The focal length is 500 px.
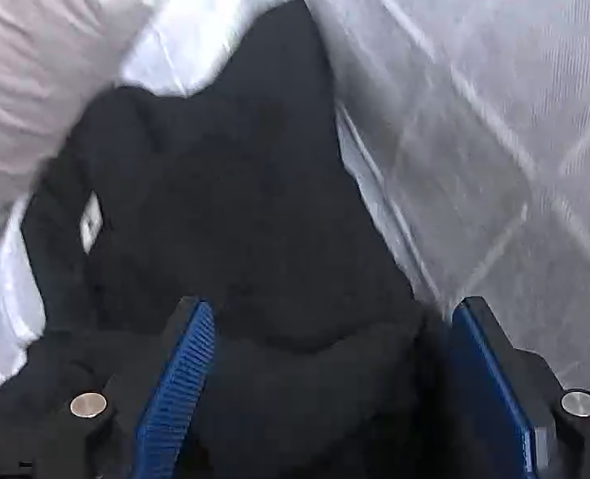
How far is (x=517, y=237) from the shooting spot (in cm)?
17.2

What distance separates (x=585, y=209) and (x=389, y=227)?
0.096 meters

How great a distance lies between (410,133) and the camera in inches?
8.66

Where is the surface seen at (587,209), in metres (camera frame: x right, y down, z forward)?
(0.097, -0.007, 0.148)

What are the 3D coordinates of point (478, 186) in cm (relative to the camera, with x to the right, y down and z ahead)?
(7.2, -2.0, 18.9)

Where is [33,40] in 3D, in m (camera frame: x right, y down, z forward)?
(-0.303, -0.214, 0.486)

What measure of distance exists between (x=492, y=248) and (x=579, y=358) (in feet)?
0.180

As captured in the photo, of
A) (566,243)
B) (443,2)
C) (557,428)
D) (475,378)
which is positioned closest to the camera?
(557,428)

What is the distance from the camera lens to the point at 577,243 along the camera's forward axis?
0.151 m

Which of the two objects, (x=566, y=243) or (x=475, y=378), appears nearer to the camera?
(x=475, y=378)

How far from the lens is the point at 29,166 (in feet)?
2.124

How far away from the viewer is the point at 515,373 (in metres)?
0.085

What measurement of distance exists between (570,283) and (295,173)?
0.139 metres

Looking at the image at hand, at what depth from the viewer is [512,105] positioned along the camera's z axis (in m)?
0.176

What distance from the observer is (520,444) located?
7.0cm

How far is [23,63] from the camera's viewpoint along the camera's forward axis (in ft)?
1.677

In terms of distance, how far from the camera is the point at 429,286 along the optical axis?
0.677 ft

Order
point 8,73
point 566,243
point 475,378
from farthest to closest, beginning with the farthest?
point 8,73, point 566,243, point 475,378

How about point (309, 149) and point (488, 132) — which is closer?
point (488, 132)

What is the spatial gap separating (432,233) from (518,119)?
2.37 inches

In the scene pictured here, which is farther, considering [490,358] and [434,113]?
[434,113]
